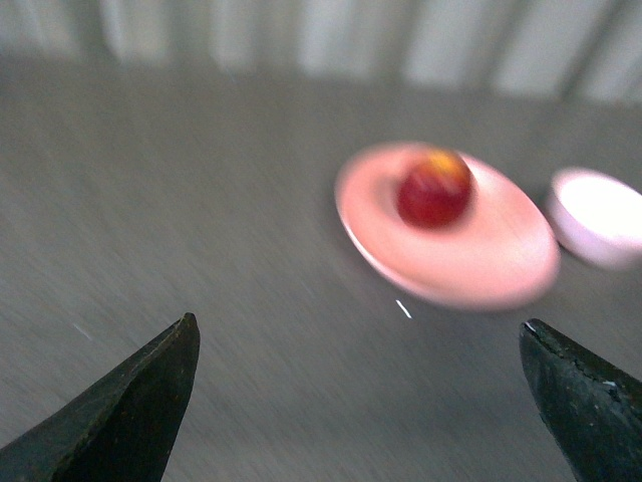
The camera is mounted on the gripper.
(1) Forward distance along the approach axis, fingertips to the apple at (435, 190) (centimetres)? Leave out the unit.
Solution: 27.3
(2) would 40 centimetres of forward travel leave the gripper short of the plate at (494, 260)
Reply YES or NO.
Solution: NO
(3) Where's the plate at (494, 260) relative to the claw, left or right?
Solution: right
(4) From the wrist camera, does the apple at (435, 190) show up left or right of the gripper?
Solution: right
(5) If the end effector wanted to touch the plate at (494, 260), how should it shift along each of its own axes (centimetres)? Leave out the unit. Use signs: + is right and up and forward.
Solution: (16.5, -14.3, 26.2)
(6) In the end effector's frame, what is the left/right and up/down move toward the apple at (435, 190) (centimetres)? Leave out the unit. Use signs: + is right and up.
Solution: (9.9, -7.2)
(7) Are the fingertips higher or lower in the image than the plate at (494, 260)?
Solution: lower
